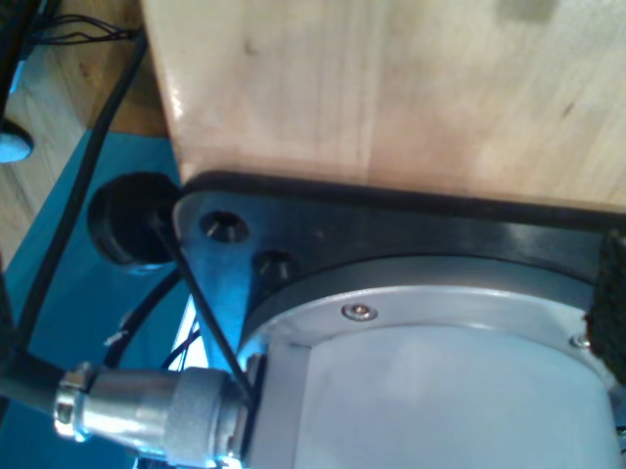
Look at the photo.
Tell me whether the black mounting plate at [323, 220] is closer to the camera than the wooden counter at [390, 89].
no
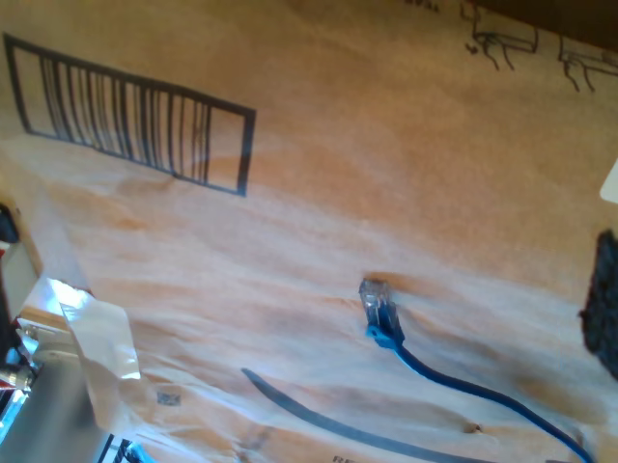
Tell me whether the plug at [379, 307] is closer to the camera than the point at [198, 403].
yes
